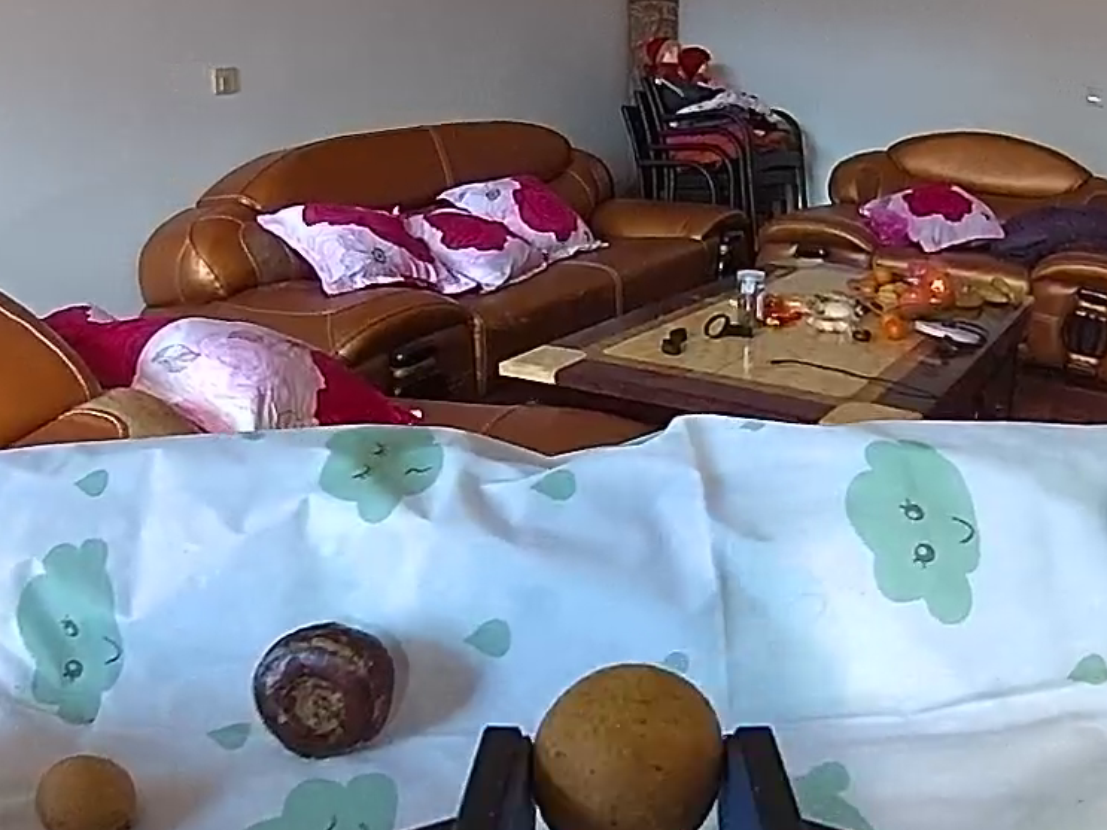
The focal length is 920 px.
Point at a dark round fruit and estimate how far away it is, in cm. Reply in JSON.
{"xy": [322, 687], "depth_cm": 24.4}
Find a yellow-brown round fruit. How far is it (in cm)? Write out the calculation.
Location: (627, 747)
Edge pixels: (535, 765), (720, 765)
Apparent span = 720 - 535 = 185 px
Actual span ≈ 2.3 cm
Depth = focal length × actual span / apparent span = 920 × 2.3 / 185 = 11.4 cm
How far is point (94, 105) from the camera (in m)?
2.095
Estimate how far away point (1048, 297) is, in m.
2.849
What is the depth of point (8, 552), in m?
0.273
